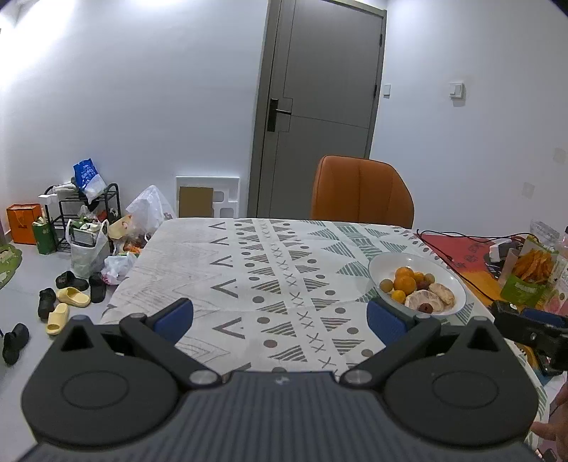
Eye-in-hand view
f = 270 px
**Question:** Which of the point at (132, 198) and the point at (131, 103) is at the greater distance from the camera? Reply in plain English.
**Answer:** The point at (132, 198) sits farther back.

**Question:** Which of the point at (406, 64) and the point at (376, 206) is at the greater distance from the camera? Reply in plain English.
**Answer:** The point at (406, 64) sits farther back.

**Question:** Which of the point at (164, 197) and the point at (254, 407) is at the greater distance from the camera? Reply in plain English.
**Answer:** The point at (164, 197) sits farther back.

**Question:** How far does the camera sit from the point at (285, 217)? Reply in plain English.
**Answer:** It's roughly 6.6 feet from the lens.

